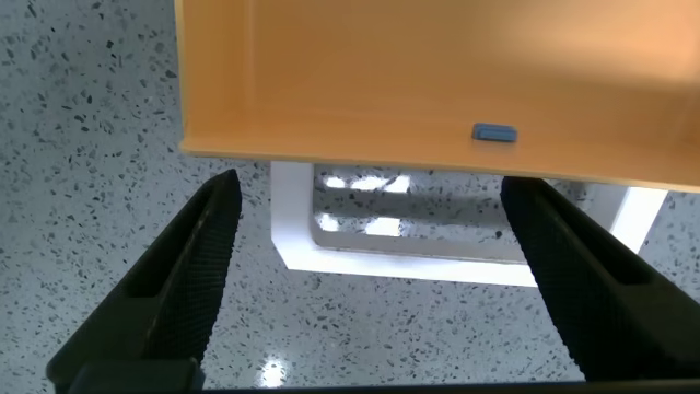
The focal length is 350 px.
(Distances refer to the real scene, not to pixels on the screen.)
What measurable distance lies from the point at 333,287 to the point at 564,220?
12.4cm

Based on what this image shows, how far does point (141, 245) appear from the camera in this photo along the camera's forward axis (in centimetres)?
17.9

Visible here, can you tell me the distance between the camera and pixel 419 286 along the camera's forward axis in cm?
18.9

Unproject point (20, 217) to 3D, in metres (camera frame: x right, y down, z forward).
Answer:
(-0.159, 0.011, 0.172)

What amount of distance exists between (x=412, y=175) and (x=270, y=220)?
0.072 m

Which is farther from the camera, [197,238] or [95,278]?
[95,278]

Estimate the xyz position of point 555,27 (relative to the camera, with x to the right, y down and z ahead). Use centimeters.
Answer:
(8.0, -6.3, 13.2)

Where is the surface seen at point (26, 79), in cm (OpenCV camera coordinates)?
(-13.5, -5.0, 14.9)

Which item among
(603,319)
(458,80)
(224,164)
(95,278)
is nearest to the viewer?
(603,319)

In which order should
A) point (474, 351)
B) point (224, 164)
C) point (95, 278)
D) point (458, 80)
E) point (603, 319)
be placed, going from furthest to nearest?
point (474, 351), point (95, 278), point (224, 164), point (458, 80), point (603, 319)

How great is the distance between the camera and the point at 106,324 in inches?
2.58

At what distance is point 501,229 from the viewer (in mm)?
177

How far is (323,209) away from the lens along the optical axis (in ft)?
0.565

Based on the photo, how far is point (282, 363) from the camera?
8.22 inches

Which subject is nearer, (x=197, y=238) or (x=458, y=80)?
(x=197, y=238)

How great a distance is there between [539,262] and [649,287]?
28 millimetres

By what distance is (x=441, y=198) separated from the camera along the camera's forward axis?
0.171 meters

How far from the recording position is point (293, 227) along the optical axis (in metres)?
0.170

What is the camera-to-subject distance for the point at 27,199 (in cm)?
16.9

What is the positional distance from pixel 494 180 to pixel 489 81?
5.0 centimetres

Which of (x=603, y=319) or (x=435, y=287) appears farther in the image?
(x=435, y=287)

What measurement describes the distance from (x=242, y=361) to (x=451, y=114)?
179 mm
